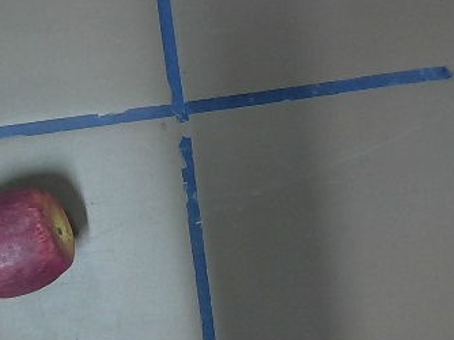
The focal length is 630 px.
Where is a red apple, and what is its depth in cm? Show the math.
Location: (16, 234)
Endpoints: (1, 192), (34, 290)
Size in pixels = sqrt((34 - 1)**2 + (290 - 192)**2) = 103 px
Physical size ~ 7.3 cm
Distance from the camera = focal length * physical size / size in pixels = 630 * 7.3 / 103 = 44.7 cm
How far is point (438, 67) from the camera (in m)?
0.475
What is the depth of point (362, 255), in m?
0.498
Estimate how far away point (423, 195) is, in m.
0.490
